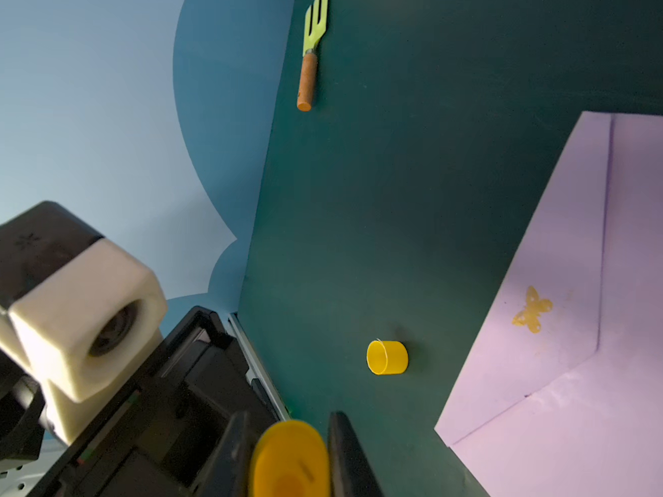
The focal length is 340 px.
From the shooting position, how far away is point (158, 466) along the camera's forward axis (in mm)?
120

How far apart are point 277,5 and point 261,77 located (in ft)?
0.391

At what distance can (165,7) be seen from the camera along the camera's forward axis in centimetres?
52.5

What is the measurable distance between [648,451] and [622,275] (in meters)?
0.076

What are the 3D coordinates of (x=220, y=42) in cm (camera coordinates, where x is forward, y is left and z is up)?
(57.7, 20.1, 34.6)

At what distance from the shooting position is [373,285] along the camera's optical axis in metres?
0.352

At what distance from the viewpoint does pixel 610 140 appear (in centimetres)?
20.7

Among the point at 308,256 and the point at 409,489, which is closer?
the point at 409,489

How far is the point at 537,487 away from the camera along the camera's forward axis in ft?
0.712

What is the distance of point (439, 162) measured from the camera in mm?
300

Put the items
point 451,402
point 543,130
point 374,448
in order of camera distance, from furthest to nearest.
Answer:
point 374,448
point 451,402
point 543,130

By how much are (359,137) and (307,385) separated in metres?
0.291

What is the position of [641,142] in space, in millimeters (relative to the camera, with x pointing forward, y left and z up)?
(197, -154, 50)

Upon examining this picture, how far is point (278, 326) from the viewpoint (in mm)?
520

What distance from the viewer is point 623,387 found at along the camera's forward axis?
0.192 meters

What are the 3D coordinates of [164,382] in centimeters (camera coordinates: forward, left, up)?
(13.4, 7.0, -5.3)

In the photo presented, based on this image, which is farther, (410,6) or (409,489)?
(410,6)

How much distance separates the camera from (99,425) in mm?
117

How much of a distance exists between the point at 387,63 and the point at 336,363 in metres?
0.308

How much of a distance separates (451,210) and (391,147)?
99 millimetres

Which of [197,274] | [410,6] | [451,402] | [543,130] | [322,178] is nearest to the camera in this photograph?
[543,130]

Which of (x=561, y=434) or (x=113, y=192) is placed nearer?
(x=561, y=434)

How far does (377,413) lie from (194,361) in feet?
0.755
